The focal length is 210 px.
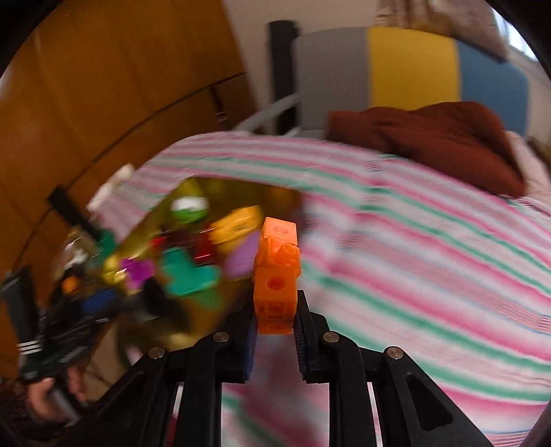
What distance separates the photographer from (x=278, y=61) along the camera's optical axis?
81.0 cm

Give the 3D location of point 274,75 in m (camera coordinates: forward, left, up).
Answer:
(0.885, -0.002, 0.886)

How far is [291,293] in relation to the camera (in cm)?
9.2

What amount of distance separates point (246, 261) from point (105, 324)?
7.00 inches

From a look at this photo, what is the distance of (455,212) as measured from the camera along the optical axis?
0.238 metres

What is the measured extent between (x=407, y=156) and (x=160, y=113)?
3.342 feet

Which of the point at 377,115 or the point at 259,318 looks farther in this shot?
the point at 377,115

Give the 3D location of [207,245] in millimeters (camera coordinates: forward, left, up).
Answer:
(280, 92, -7)

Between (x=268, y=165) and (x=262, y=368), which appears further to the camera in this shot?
(x=268, y=165)

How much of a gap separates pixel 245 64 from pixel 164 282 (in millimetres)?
1448

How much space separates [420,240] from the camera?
229mm

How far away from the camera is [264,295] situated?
91 mm

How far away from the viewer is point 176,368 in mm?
62

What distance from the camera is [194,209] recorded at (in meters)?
0.315

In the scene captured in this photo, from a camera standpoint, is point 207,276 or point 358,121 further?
point 358,121

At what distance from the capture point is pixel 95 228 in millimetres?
433

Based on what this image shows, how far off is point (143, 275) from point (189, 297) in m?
0.100
